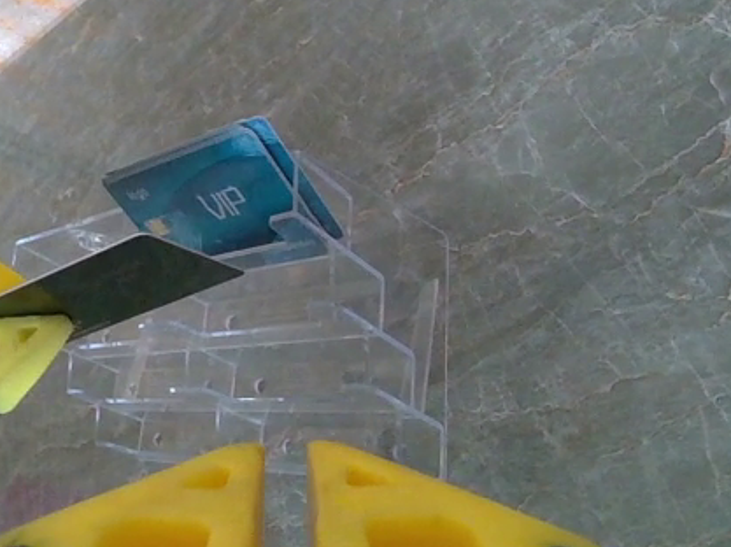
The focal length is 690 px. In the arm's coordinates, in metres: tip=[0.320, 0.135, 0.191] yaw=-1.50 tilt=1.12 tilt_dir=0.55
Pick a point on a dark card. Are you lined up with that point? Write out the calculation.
Dark card: at (130, 281)
Spot straight below the gripper: (684, 521)
Error right in the picture ~ -0.103 m
Error up in the picture ~ 0.068 m
Picture right, in the arm's axes = (cos(yaw), sin(yaw)) = (cos(-1.50), sin(-1.50)) = (0.071, -0.997)
Picture up, in the arm's axes = (-sin(yaw), cos(yaw)) = (0.997, 0.071)
Move = error right * picture right + error up * picture up = -0.103 * (0.071, -0.997) + 0.068 * (0.997, 0.071) = (0.060, 0.108) m
New position = tip + move = (0.320, 0.135) + (0.060, 0.108) = (0.380, 0.243) m
Length of the move = sqrt(0.060**2 + 0.108**2) = 0.124 m
Lined up (within 0.02 m)? 0.124 >= 0.02, so no
